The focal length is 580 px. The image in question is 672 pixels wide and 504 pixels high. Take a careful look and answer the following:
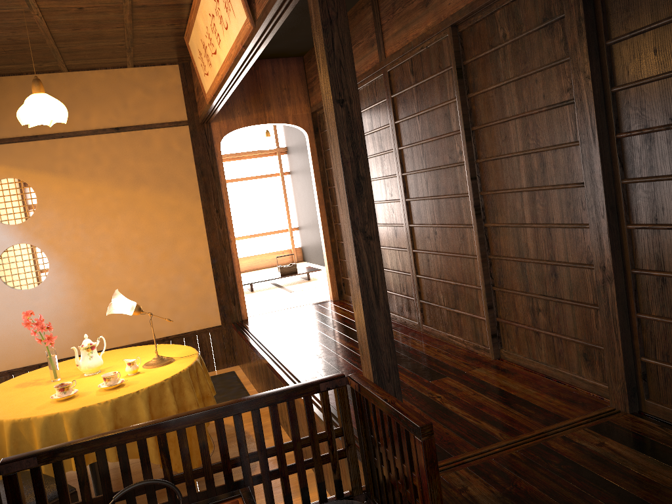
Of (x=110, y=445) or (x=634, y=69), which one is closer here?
(x=110, y=445)

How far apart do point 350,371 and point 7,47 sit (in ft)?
11.7

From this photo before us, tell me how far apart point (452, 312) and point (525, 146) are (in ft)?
4.54

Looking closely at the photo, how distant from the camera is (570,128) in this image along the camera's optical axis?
2698 mm

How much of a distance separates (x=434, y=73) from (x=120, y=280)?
3.56 m

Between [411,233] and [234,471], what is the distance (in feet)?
6.67

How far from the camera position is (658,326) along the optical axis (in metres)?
2.41

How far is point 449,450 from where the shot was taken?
96.5 inches

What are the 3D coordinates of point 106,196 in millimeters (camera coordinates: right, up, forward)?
(-2154, 363, 5463)

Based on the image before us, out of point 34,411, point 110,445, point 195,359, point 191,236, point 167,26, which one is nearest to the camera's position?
point 110,445

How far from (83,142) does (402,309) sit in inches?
130

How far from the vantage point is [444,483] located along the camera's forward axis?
86.4 inches

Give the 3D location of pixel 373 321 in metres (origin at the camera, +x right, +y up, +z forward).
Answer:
(0.14, -0.32, 2.14)

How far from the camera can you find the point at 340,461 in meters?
2.78

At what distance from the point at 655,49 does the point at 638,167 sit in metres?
0.46

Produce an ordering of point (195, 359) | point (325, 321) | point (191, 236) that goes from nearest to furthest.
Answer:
point (195, 359) < point (325, 321) < point (191, 236)

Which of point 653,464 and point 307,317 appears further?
point 307,317

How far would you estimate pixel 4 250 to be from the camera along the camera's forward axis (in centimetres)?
520

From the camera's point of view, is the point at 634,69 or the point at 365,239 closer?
the point at 365,239

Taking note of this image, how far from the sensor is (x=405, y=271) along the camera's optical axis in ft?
15.0

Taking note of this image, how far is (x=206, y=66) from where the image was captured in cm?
441

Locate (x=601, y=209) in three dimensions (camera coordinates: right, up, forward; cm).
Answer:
(114, 11, 250)

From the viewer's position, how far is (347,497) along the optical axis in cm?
208
